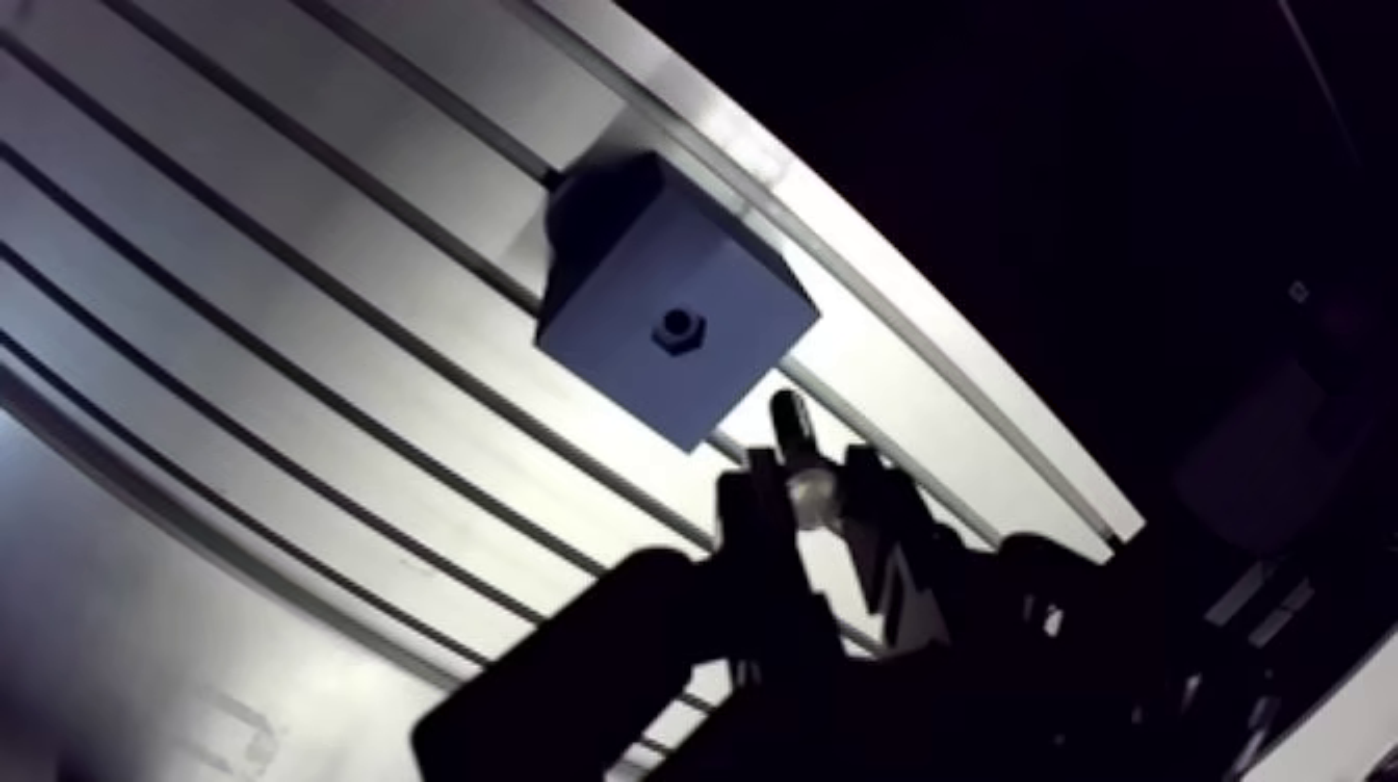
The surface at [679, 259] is 7.1 centimetres above the work surface.
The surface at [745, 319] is 7.0 centimetres above the work surface.
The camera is 33.2 centimetres above the work surface.
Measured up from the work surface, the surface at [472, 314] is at 0.0 centimetres.
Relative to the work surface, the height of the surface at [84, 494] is 1.6 centimetres.
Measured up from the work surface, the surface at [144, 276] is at 0.0 centimetres.
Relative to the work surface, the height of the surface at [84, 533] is 1.6 centimetres.
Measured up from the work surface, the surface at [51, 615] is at 1.6 centimetres.
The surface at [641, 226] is 7.1 centimetres above the work surface.
